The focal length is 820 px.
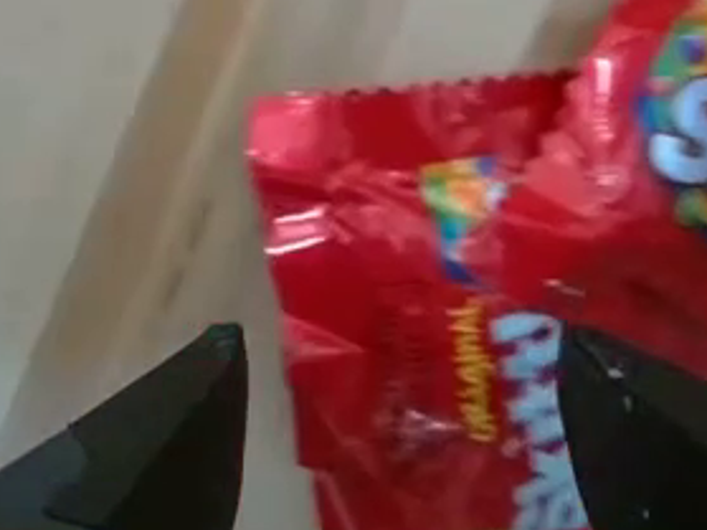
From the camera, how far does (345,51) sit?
106mm

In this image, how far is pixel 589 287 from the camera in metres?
0.114

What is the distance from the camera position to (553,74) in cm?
11.0

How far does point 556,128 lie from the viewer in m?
0.109

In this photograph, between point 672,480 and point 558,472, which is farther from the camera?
point 558,472

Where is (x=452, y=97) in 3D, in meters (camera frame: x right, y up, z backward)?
(0.013, 0.022, -0.108)

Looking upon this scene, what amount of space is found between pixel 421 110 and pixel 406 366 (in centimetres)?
3.5

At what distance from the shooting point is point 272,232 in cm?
10.8

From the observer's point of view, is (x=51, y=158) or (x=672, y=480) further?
(x=51, y=158)

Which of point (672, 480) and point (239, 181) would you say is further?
point (239, 181)

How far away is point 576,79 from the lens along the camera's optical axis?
0.355ft

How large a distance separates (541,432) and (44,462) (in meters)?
0.075

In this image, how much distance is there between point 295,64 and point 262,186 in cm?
1.6

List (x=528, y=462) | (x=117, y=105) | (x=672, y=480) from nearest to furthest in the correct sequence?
(x=672, y=480), (x=117, y=105), (x=528, y=462)

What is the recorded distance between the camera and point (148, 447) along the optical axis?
71 millimetres

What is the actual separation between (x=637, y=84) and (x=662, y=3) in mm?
11

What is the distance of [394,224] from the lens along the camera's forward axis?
0.109 meters

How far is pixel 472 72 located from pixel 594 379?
0.044 metres

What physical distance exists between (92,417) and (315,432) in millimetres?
45

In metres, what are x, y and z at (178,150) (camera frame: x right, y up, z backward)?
(-0.023, 0.015, -0.106)

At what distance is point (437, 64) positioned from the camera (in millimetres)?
110

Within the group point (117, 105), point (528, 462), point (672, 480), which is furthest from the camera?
point (528, 462)

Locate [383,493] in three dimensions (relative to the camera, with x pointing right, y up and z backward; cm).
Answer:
(0.4, -3.3, -12.1)
